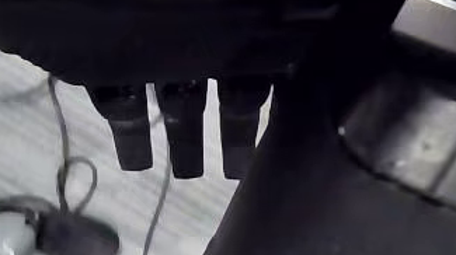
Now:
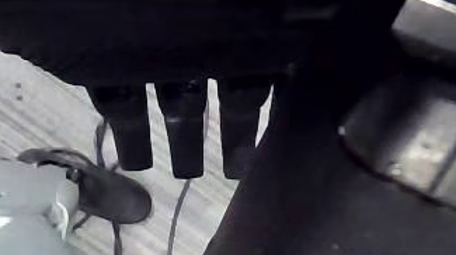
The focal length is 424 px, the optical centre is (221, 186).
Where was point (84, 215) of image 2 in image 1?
out of view
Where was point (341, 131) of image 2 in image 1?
on the gripper
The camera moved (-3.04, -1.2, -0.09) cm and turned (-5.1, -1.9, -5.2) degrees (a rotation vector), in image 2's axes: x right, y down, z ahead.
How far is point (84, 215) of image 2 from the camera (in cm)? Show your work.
In image 1: out of view, so can't triangulate
Depth: about 64.2 cm
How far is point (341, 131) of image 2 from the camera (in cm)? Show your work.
In image 1: it moves with the camera, so can't triangulate
Depth: about 5.0 cm
